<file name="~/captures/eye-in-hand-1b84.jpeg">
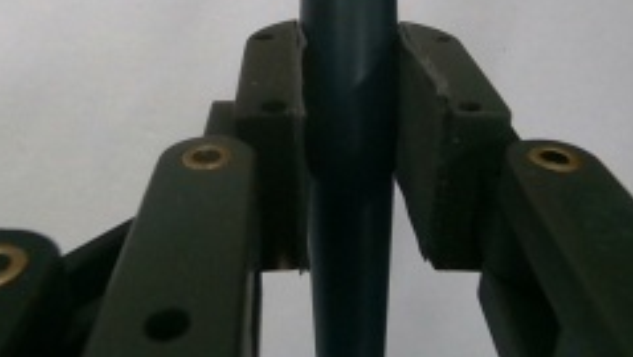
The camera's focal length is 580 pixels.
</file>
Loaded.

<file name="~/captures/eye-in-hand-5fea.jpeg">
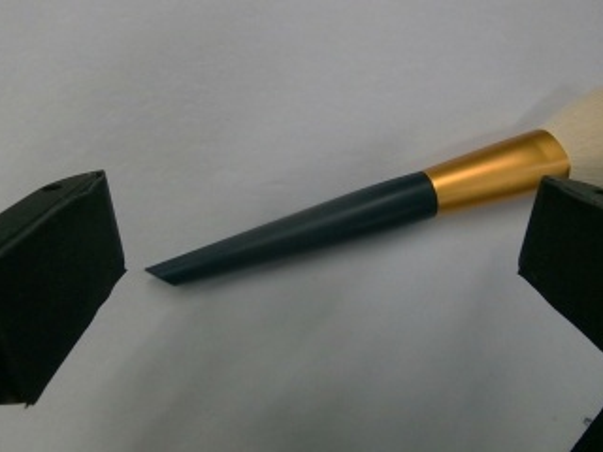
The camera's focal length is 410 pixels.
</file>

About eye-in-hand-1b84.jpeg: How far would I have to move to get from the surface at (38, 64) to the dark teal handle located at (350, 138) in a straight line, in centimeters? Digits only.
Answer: 17.3
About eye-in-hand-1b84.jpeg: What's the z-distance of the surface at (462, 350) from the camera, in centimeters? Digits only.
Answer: 19.0
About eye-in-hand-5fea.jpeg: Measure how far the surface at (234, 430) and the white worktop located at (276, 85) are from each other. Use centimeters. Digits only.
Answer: 12.5
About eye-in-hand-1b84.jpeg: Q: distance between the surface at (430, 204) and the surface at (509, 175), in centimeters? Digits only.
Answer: 1.4
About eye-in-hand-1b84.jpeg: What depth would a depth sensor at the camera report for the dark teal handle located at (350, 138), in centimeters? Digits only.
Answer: 9.4
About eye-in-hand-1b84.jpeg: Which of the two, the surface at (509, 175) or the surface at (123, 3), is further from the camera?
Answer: surface at (123, 3)
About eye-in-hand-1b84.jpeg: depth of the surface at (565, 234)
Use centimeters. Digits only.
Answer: 6.1
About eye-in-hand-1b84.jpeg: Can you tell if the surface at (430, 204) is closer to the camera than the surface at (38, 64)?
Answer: Yes
